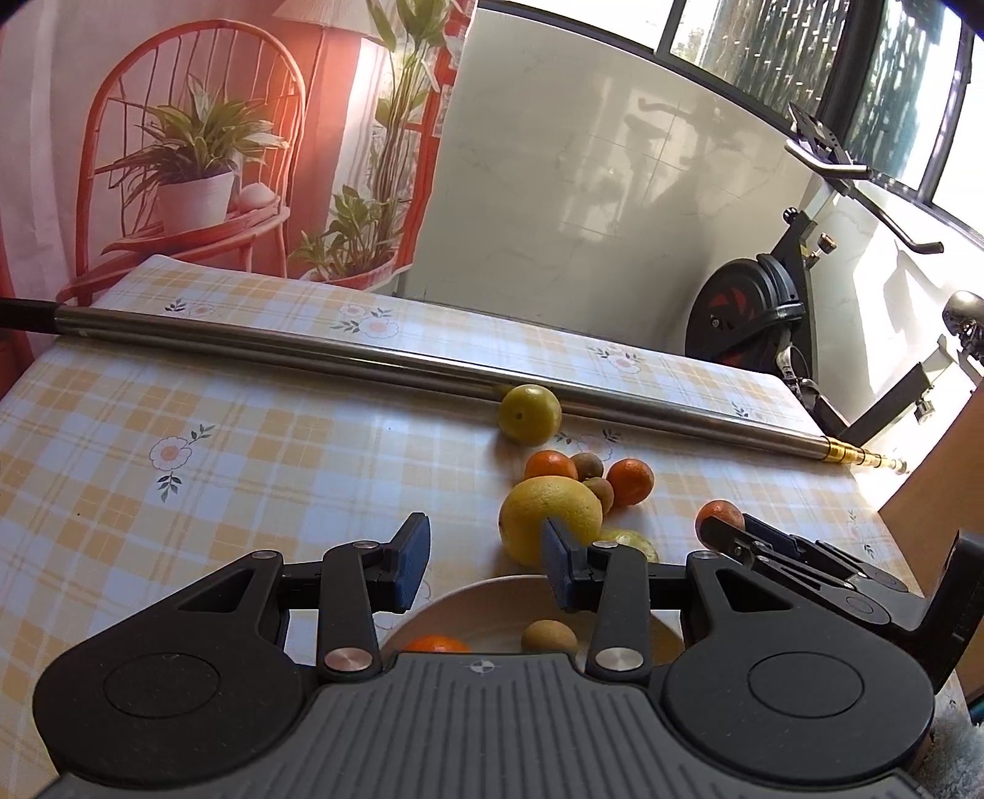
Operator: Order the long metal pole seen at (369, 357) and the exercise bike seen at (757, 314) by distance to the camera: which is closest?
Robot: The long metal pole.
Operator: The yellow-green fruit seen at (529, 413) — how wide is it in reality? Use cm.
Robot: 4.6 centimeters.
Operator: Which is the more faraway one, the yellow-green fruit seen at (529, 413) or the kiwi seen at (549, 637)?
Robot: The yellow-green fruit.
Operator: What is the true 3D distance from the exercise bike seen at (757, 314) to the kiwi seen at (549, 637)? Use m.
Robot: 1.220 meters.
